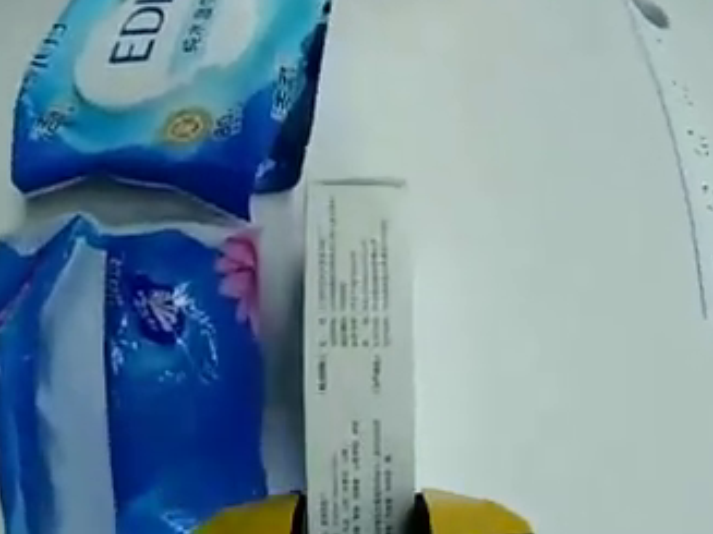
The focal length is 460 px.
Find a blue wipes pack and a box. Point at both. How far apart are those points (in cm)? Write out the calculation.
Blue wipes pack: at (121, 336), depth ≈ 10.5 cm
Box: at (356, 293), depth ≈ 11.6 cm
Offset across the image ≈ 6.1 cm
Depth offset = 11.6 − 10.5 = 1.1 cm
Total distance = √(offset across the image² + depth offset²) = √(6.1² + 1.1²) = 6.2 cm
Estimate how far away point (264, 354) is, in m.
0.167
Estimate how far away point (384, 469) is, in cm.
11.0
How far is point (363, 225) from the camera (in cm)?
11.8
